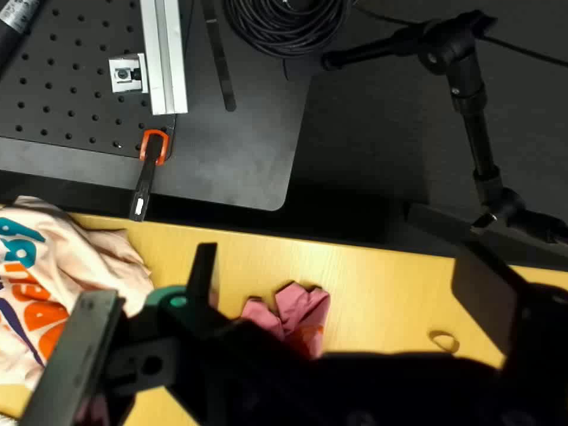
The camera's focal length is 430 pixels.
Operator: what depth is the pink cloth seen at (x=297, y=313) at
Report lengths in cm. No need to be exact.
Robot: 60 centimeters
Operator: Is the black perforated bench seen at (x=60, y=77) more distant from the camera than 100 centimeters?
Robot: no
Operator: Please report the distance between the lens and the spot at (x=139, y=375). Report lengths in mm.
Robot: 99 millimeters
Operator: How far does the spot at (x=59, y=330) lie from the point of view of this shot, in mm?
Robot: 464 millimeters
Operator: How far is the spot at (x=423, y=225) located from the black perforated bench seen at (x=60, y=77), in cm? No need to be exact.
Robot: 109 centimeters
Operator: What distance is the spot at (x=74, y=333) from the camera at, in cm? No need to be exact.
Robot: 10 centimeters
